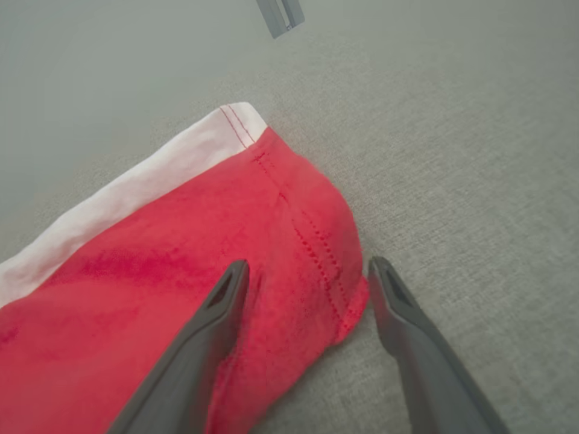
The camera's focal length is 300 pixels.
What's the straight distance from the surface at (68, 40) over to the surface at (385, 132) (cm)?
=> 56.4 centimetres
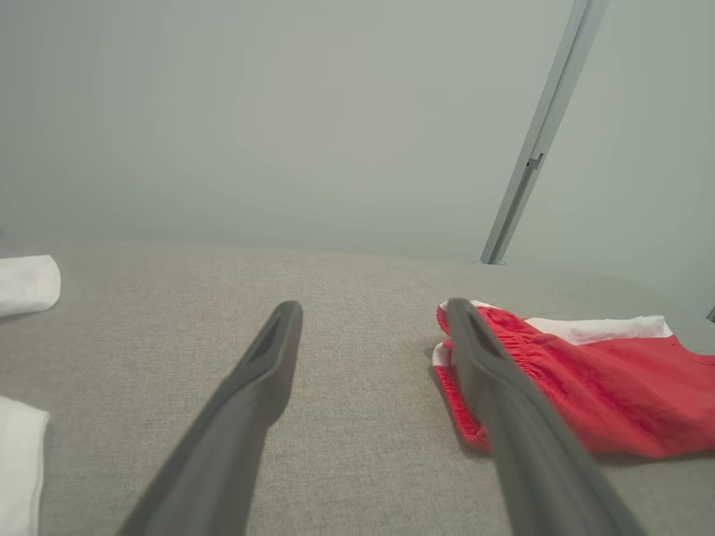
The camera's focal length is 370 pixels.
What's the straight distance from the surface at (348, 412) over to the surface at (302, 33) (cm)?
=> 57.8 centimetres
